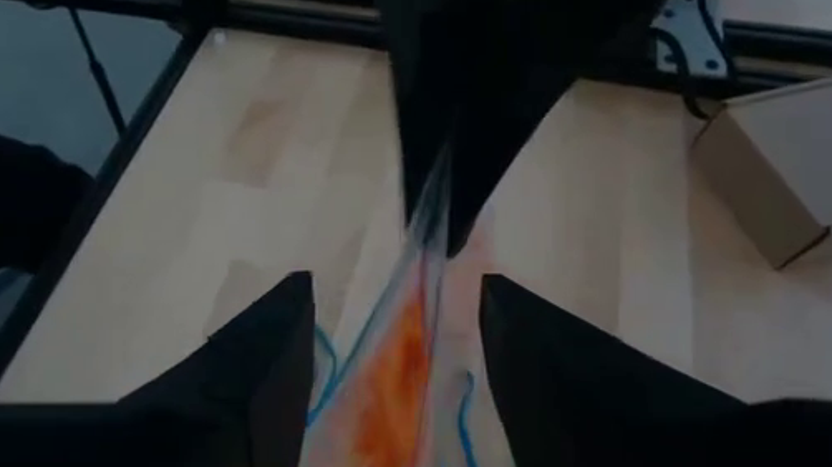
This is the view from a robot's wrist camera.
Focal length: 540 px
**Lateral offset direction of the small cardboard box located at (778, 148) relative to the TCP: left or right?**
Right.

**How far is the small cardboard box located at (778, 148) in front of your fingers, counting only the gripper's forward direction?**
9.2 inches.

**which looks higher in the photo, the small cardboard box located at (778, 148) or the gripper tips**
The small cardboard box located at (778, 148).

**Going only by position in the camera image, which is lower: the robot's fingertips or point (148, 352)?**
Point (148, 352).

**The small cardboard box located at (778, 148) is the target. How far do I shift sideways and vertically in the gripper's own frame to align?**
10.5 inches right, then 1.1 inches down.

